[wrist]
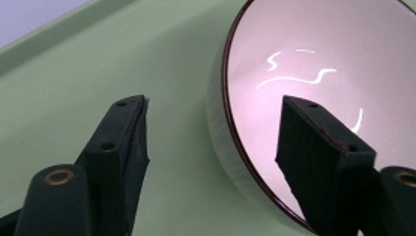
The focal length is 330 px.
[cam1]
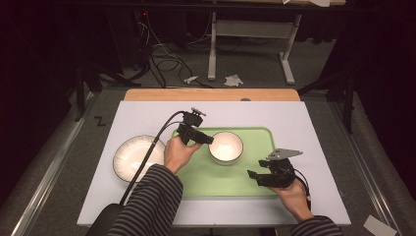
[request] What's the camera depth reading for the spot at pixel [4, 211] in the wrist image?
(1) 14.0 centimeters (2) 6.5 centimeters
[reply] 1
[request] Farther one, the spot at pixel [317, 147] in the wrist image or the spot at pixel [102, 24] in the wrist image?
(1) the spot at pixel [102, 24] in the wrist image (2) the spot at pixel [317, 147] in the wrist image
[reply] 1
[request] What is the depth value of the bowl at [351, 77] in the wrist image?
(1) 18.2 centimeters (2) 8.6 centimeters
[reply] 1
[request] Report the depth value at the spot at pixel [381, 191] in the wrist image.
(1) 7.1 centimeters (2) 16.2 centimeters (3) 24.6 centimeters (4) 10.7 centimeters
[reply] 1
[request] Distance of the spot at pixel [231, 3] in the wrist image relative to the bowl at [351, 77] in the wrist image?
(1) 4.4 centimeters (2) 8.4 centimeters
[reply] 2
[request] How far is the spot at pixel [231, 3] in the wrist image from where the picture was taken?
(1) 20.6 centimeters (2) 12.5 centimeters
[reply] 1
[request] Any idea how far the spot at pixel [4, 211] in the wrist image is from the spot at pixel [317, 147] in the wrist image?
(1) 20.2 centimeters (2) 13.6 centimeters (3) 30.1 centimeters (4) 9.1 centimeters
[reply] 2
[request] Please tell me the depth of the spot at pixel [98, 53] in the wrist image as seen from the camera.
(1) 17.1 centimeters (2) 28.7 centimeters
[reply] 1
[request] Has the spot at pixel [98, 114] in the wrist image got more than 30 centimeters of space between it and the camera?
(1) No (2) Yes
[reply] 1
